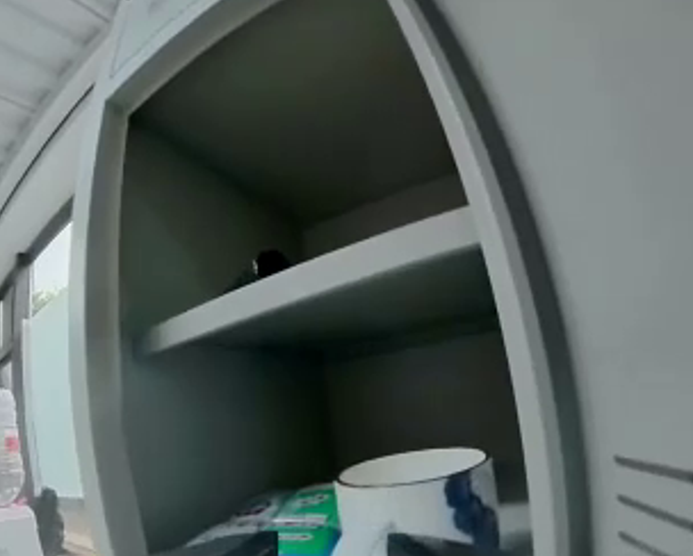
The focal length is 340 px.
Depth reading at the cup at x=420, y=500? Round it. Don't use digits.
twelve centimetres

Please tell me the depth of the point at x=188, y=162 as seen from the camera. Round it. Don't use digits.
thirty-eight centimetres

Say how far the cup at x=420, y=500 is from the point at x=23, y=281. Round it. Don't use digits.
three hundred twenty centimetres

Do you think the point at x=156, y=454 or the point at x=429, y=64 is closer to the camera?
the point at x=429, y=64

What is the range offset of the point at x=23, y=281 behind the point at x=409, y=142? Round it. Don't use digits.
one hundred sixty-four centimetres

How much depth separates the point at x=466, y=254 from the point at x=411, y=135? Round it. Don't use digits.
twenty-seven centimetres

